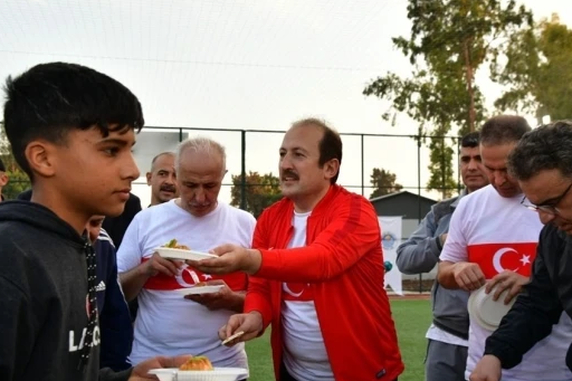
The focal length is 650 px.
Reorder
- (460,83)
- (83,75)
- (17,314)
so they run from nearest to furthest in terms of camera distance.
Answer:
(17,314), (83,75), (460,83)

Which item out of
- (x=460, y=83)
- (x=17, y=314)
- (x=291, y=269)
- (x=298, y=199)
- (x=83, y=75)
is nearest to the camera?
(x=17, y=314)

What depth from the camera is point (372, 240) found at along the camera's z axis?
3.07 m

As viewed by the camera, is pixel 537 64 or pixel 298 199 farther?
pixel 537 64

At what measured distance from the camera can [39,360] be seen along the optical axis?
133cm

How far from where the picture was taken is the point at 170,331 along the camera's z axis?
3.30 m

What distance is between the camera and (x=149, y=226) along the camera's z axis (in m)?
3.57

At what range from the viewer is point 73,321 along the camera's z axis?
143 centimetres

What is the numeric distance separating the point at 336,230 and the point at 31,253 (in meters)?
1.78

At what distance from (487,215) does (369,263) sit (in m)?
0.61

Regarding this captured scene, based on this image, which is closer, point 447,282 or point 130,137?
point 130,137

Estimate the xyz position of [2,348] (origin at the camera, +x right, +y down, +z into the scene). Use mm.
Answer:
(-522, 291, 1204)

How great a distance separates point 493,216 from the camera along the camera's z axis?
310 cm

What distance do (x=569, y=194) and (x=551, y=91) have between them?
112ft

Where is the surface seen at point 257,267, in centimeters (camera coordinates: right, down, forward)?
(-12, 32, 272)

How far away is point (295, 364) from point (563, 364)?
3.98ft

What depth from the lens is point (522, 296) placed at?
264cm

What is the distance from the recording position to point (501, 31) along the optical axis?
84.2 feet

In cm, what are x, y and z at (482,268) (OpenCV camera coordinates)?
(94, 38, 310)

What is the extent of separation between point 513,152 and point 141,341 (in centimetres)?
212

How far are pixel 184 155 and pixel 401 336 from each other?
7.72m

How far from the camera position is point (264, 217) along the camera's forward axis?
3.39 m

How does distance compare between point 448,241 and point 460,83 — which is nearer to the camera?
point 448,241
